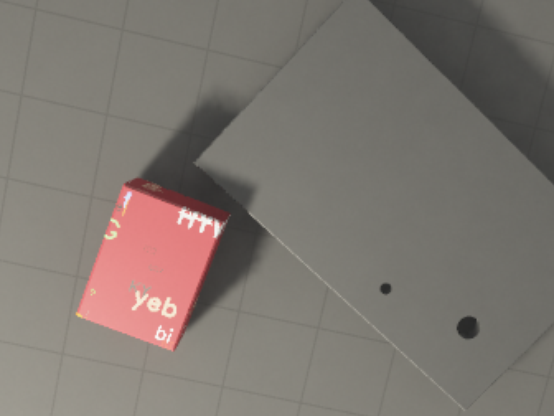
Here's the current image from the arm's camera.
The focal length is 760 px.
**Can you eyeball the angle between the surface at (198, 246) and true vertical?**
90 deg

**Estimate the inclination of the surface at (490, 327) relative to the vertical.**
90 deg

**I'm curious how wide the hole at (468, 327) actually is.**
0.9 cm

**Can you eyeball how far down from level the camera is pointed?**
81 deg

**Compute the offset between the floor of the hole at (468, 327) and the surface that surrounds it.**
0.8 cm

